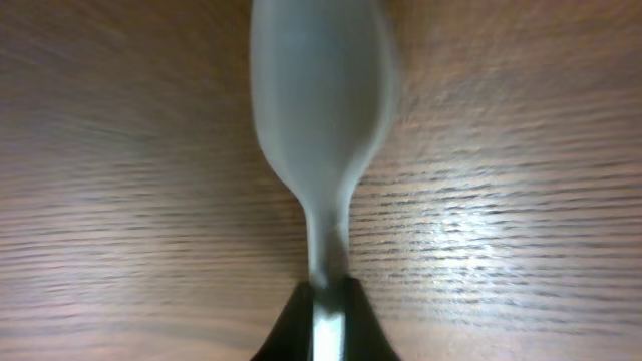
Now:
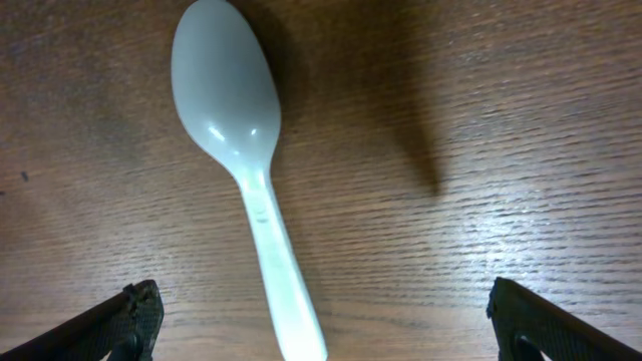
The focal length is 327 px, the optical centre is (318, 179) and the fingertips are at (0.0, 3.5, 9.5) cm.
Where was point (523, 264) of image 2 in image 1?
[509, 273]
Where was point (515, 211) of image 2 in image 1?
[509, 207]
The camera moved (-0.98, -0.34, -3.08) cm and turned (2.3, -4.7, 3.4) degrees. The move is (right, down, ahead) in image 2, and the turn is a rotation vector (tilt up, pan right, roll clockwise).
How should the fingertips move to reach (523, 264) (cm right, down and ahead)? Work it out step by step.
Match in image 1: (509, 273)
Lens distortion: small
Without the rotation = (509, 273) rotated by (-2.3, 4.7, -3.4) degrees = (556, 280)
Parallax in x = 556 - 523 = 33 px
Pixels from centre = 556 - 318 = 238 px
Depth = (focal length * move right - pixels from centre * move ahead) / parallax = (327 * (-0.98) - 238 * (-3.08)) / 33 = (-320.46 - (-733.04)) / 33 = 412.58 / 33 = 12.5 cm
Right of the camera = (x - centre x) * depth / focal length = (523 - 318) * 12.5 / 327 = 7.8 cm
Down from the camera = (y - centre y) * depth / focal length = (264 - 179) * 12.5 / 327 = 3.2 cm
From the fingertips = (right, down, depth) - fingertips = (7.8, 3.2, 12.5) - (0.0, 3.5, 9.5) = (7.8, -0.3, 3.0) cm
Between the fingers? no
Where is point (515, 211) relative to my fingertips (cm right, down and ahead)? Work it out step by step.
Match in image 1: (509, 207)
Lens distortion: small
Without the rotation = (509, 207) rotated by (-2.3, 4.7, -3.4) degrees = (550, 209)
Parallax in x = 550 - 515 = 35 px
Pixels from centre = 550 - 318 = 232 px
Depth = (focal length * move right - pixels from centre * move ahead) / parallax = (327 * (-0.98) - 232 * (-3.08)) / 35 = (-320.46 - (-714.56)) / 35 = 394.1 / 35 = 11.3 cm
Right of the camera = (x - centre x) * depth / focal length = (515 - 318) * 11.3 / 327 = 6.8 cm
Down from the camera = (y - centre y) * depth / focal length = (211 - 179) * 11.3 / 327 = 1.1 cm
From the fingertips = (right, down, depth) - fingertips = (6.8, 1.1, 11.3) - (0.0, 3.5, 9.5) = (6.8, -2.4, 1.8) cm
Between the fingers? no
